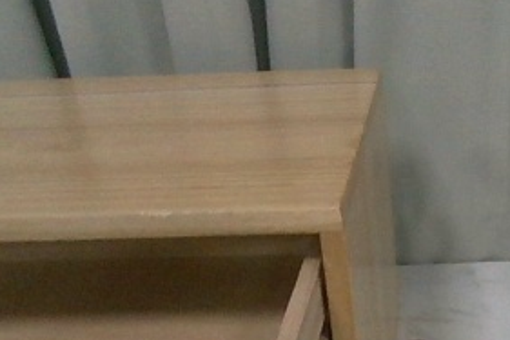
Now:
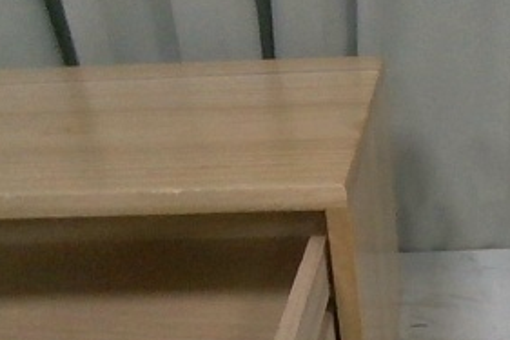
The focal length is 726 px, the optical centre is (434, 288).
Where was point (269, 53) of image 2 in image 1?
[264, 64]
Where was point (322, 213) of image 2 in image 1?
[315, 236]
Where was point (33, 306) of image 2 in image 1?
[20, 328]
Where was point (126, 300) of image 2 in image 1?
[116, 322]
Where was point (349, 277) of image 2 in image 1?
[345, 301]
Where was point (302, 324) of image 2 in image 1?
out of view
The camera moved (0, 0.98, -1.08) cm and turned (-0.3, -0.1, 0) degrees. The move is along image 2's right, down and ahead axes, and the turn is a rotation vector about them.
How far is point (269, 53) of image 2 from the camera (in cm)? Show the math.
Same point in image 1: (264, 64)
Lens distortion: small
Without the rotation = (264, 64) rotated by (0.3, 0.1, 0) degrees = (265, 60)
Shift in y = 60 - 53 = 7 px, too small to triangulate
Depth ~ 60.9 cm
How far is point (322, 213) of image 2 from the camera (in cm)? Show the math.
Same point in image 1: (315, 236)
Lens distortion: small
Without the rotation = (315, 236) rotated by (0.3, 0.1, 0) degrees = (316, 232)
Shift in y = 232 - 213 = 19 px
Pixels from centre = 232 - 288 = -56 px
Depth = (focal length * move down - pixels from centre * move ahead) / shift = (726 * 0.98 - (-56) * (-1.08)) / 19 = (711.48 - 60.48) / 19 = 651 / 19 = 34.3 cm
